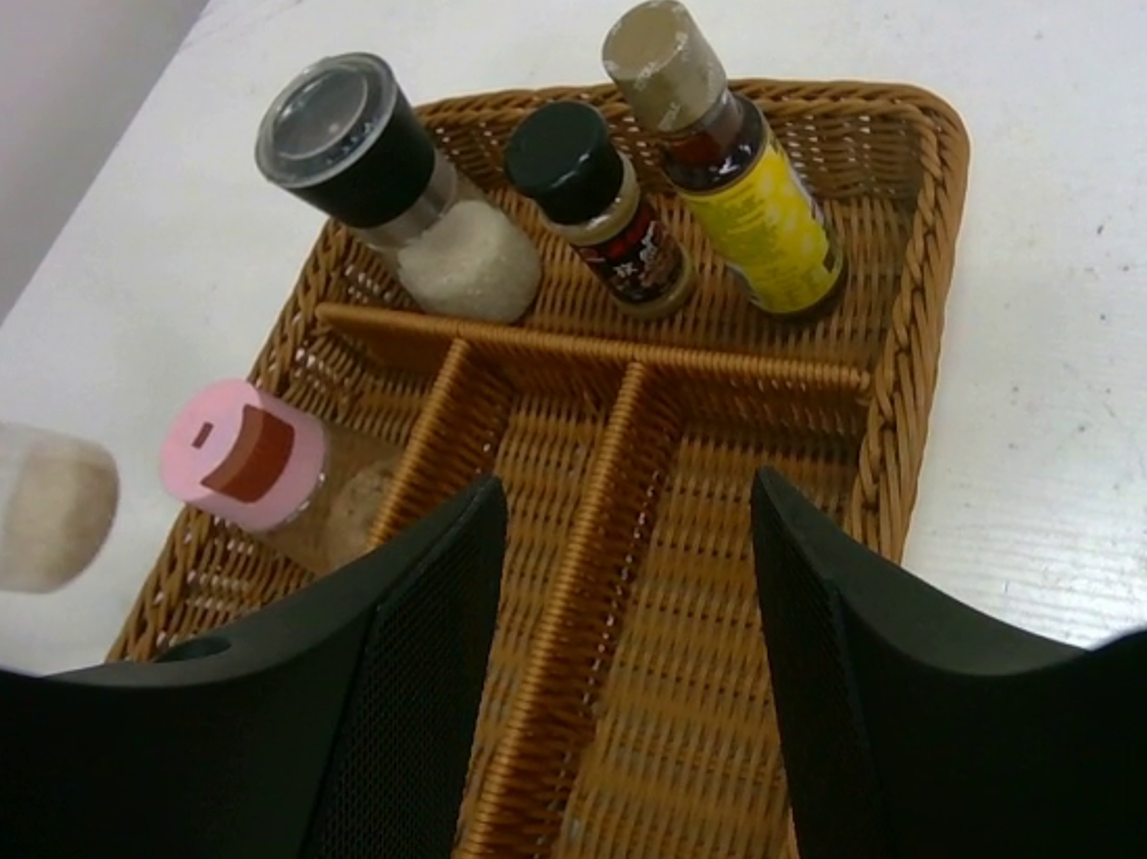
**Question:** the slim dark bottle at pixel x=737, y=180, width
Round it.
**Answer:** Edge to edge, the slim dark bottle at pixel x=737, y=180 spans 3 cm.

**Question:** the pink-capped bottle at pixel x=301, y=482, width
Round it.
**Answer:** Edge to edge, the pink-capped bottle at pixel x=301, y=482 spans 5 cm.

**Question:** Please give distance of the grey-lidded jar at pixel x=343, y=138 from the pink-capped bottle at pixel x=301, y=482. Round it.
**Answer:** Taking depth into account, the grey-lidded jar at pixel x=343, y=138 and the pink-capped bottle at pixel x=301, y=482 are 13 cm apart.

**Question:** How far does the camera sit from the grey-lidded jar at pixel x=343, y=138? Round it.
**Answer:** The camera is separated from the grey-lidded jar at pixel x=343, y=138 by 30 cm.

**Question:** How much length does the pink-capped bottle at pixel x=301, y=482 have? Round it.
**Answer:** Measured end to end, the pink-capped bottle at pixel x=301, y=482 is approximately 8 cm.

